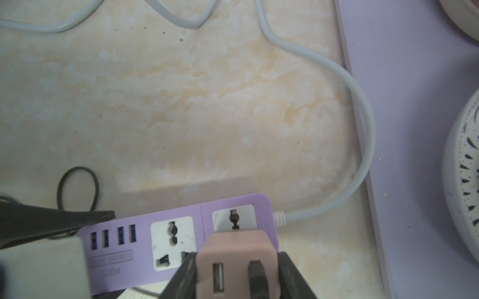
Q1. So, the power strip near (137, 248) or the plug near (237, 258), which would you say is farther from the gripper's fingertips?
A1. the power strip

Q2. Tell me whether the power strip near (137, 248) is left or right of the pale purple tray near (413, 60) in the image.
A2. left

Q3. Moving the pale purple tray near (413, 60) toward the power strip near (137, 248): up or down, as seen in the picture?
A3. down

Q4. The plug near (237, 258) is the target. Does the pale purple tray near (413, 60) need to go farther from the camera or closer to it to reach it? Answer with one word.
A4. closer

